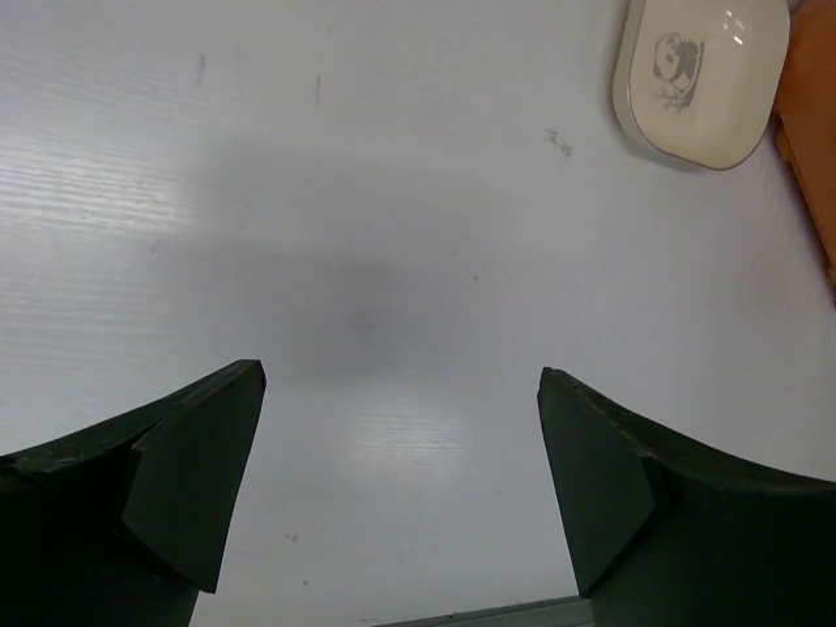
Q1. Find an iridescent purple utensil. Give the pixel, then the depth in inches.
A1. No iridescent purple utensil in view

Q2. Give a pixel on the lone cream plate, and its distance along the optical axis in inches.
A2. (702, 79), 15.8 inches

